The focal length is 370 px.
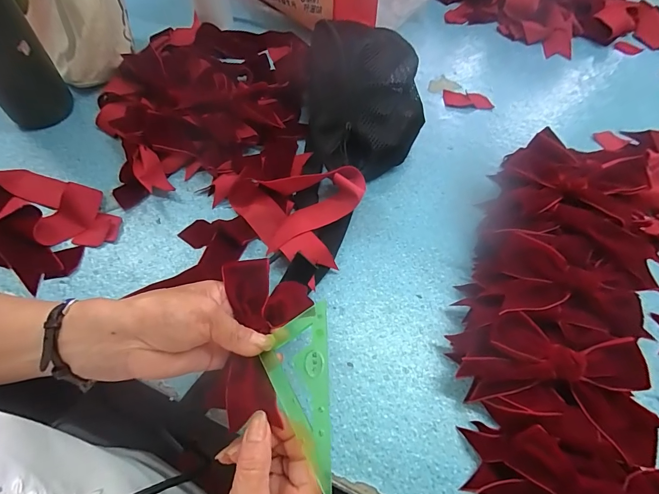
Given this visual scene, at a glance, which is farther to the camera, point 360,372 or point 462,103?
point 462,103

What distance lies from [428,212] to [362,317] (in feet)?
0.502

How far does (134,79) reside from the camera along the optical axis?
0.489 metres

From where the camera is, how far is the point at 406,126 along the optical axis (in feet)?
1.423

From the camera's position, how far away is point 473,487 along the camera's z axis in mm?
292

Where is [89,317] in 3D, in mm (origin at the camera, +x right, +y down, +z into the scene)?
(-164, 48, 240)

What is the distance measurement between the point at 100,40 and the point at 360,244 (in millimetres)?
439

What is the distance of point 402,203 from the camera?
434 millimetres

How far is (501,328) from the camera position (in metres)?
0.314

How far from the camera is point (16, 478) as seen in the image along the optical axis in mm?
201

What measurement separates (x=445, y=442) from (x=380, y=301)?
130 mm

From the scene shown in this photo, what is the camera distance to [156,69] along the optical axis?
48.3 centimetres

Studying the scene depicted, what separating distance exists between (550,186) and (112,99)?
54.1 cm

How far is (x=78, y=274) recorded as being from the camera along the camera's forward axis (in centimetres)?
36.1

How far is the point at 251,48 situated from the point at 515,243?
500mm

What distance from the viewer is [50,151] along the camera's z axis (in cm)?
45.2

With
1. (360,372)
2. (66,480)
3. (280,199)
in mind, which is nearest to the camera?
(66,480)

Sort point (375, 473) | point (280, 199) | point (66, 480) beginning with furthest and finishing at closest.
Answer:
point (280, 199) → point (375, 473) → point (66, 480)

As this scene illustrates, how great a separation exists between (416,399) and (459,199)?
23.5 cm

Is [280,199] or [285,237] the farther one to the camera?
[280,199]

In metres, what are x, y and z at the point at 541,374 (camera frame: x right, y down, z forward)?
(0.166, 0.100, 0.299)

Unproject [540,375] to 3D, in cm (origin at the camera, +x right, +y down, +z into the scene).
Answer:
(16.5, 10.1, 29.8)

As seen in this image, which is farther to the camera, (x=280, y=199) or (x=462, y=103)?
(x=462, y=103)
